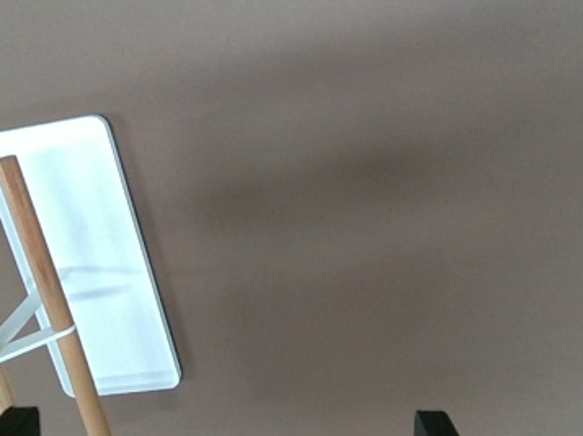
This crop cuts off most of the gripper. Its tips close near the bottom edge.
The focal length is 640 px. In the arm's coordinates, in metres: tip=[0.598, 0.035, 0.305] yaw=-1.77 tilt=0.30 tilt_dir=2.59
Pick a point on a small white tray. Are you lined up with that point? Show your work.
Small white tray: at (71, 159)
Going straight down, the gripper lands at: (301, 112)
Offset right in the image ≈ -0.174 m
Offset up in the image ≈ -0.037 m
Image right, in the arm's axes = (cos(yaw), sin(yaw)) = (cos(-1.77), sin(-1.77)) = (-0.198, -0.980)
Image up, in the arm's axes = (-sin(yaw), cos(yaw)) = (0.980, -0.198)
Move = offset right · image right + offset up · image up = -0.174 · (-0.198, -0.980) + (-0.037) · (0.980, -0.198) = (-0.002, 0.178) m
Target = tip + move = (0.598, 0.035) + (-0.002, 0.178) = (0.596, 0.213) m
Distance to move = √((-0.002)² + 0.178²) = 0.178 m
Lined up (within 0.02 m)? 0.178 ≥ 0.02, so no
